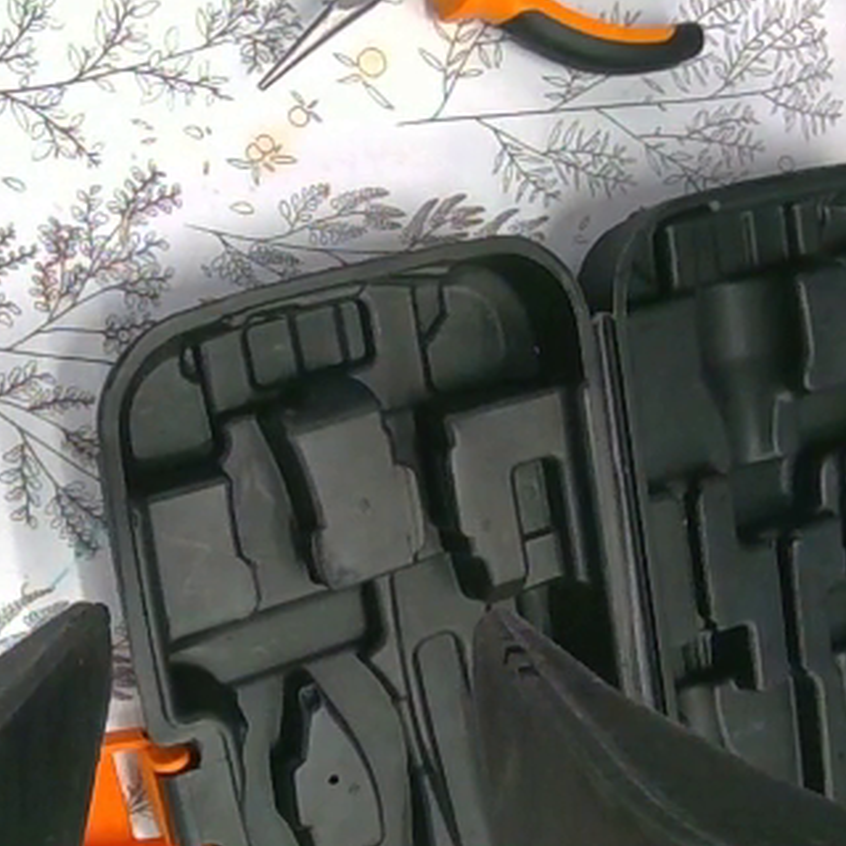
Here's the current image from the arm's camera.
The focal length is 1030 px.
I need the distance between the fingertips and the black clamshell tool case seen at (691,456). 22 cm.
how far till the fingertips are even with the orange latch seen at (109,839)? 3 cm.
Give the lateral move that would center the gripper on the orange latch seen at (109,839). Left 5 cm.
